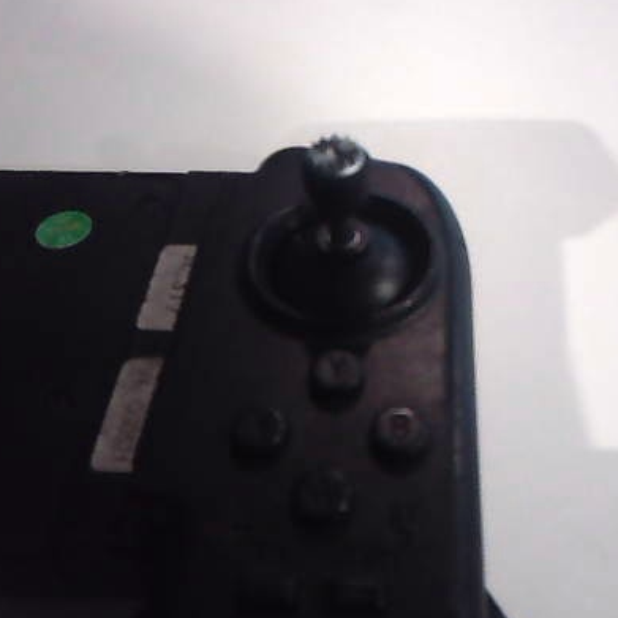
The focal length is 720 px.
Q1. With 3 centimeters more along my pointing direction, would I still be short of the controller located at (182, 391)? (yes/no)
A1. no

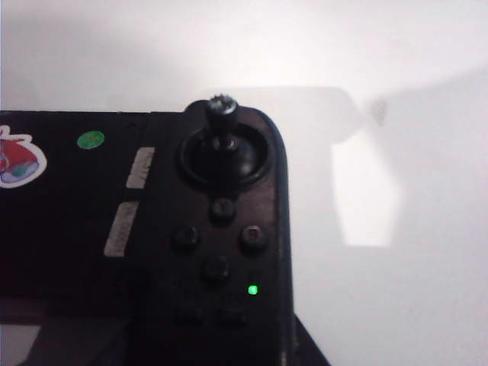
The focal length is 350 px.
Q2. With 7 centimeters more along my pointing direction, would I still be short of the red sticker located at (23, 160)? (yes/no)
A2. no

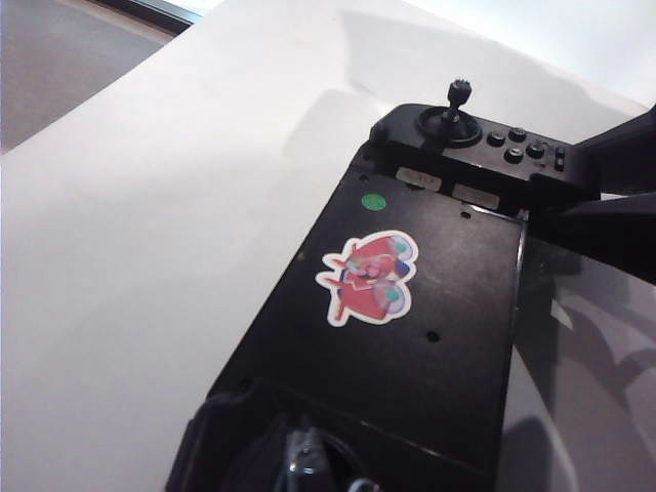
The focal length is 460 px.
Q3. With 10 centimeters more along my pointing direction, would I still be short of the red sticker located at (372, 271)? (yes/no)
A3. no

